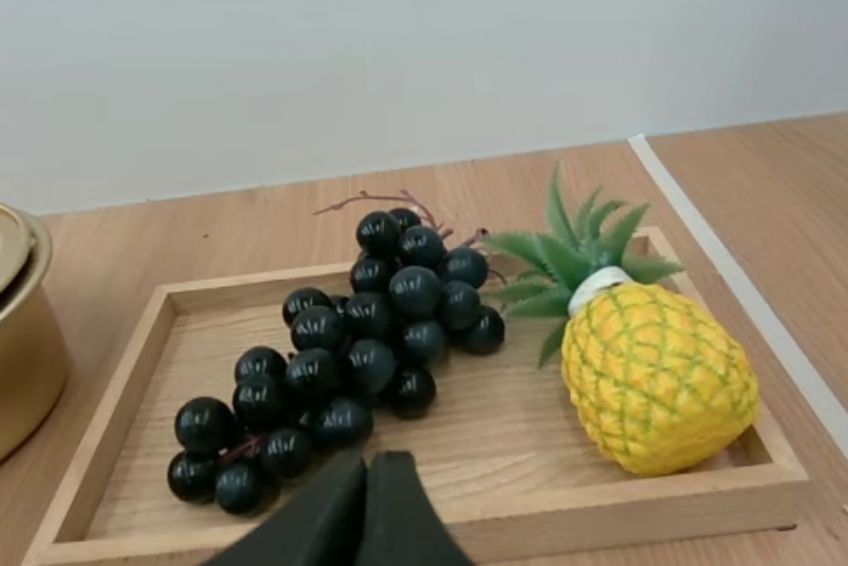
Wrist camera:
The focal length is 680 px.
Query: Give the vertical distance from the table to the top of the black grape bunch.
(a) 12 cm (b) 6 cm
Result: (b) 6 cm
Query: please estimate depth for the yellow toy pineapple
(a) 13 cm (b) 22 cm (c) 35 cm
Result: (b) 22 cm
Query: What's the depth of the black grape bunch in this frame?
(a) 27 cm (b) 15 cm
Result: (a) 27 cm
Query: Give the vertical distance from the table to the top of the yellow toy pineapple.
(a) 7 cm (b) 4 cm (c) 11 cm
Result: (a) 7 cm
